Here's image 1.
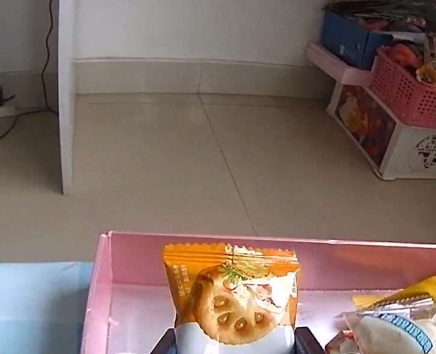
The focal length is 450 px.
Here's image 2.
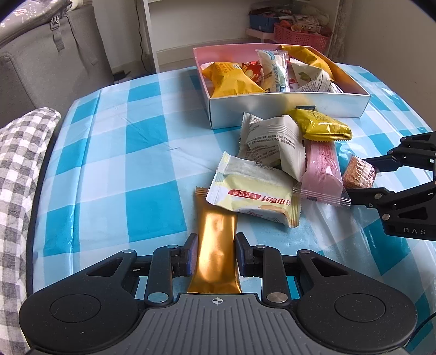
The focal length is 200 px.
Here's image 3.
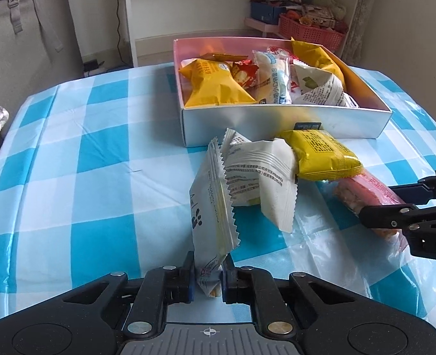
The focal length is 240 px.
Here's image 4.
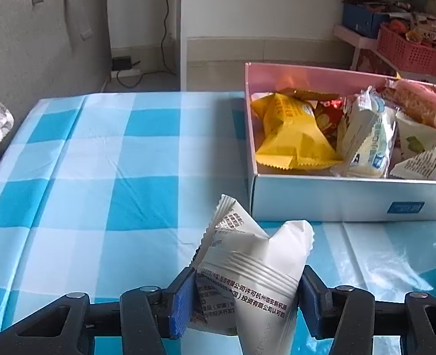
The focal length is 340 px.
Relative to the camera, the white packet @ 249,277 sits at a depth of 12 cm.
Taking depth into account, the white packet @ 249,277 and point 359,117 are 19 cm apart.
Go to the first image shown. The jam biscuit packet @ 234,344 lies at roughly 13 cm from the camera.
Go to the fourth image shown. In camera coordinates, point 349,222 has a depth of 26 cm.
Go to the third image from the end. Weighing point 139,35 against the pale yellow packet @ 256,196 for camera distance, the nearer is the pale yellow packet @ 256,196.
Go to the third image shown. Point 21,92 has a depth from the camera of 35 cm.
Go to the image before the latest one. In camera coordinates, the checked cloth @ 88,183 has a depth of 20 cm.
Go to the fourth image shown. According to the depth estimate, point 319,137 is 27 cm from the camera.
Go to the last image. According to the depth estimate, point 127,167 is 29 cm from the camera.
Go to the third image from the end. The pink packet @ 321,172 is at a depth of 17 cm.
